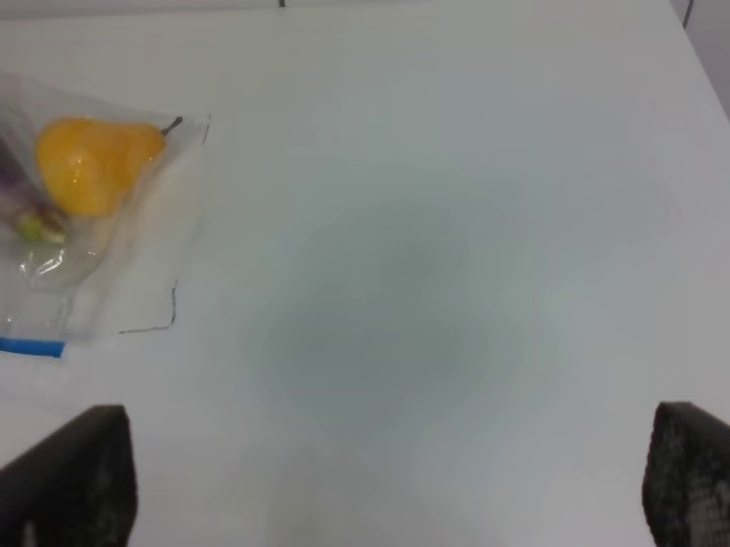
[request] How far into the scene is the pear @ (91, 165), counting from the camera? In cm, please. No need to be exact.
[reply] 51
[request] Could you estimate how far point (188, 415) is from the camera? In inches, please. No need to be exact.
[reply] 16
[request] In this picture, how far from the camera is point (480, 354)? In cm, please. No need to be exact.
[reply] 44
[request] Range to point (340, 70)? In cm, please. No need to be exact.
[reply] 64
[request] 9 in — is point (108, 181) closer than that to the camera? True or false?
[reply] False
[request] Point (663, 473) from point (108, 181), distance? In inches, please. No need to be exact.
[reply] 19
